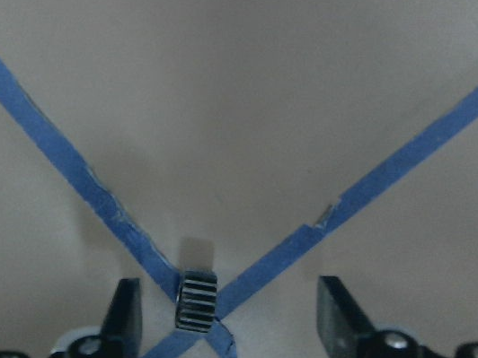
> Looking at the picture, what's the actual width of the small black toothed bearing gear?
0.014 metres
